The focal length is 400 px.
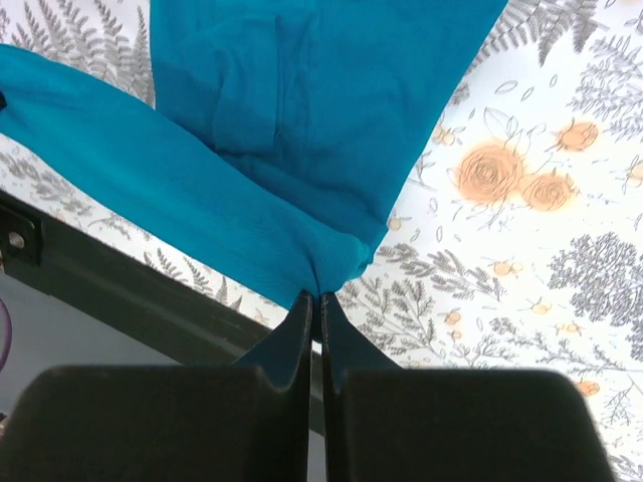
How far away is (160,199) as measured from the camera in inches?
7.59

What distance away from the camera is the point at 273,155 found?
29.5 centimetres

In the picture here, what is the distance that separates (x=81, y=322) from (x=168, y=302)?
15.5 centimetres

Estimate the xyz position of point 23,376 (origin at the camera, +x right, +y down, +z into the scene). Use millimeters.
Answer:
(-405, 177, 530)

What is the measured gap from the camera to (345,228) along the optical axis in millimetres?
301

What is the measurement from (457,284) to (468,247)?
3.5cm

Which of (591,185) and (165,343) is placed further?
(165,343)

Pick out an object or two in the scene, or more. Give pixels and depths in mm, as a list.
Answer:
- t-shirt [301,121]: 279 mm

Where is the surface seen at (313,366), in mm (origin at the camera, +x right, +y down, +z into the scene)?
(-2, 24, 78)

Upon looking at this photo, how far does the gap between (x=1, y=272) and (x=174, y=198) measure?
1.477 feet

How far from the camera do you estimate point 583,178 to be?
257mm

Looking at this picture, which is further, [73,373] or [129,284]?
[129,284]

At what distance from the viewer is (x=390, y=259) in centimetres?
32.8

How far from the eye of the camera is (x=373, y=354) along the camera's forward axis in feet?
0.28

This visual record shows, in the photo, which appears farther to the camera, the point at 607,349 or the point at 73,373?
the point at 607,349

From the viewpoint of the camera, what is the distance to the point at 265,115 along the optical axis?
0.28m

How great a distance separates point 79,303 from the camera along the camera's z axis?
476mm

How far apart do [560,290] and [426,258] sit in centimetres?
10.3
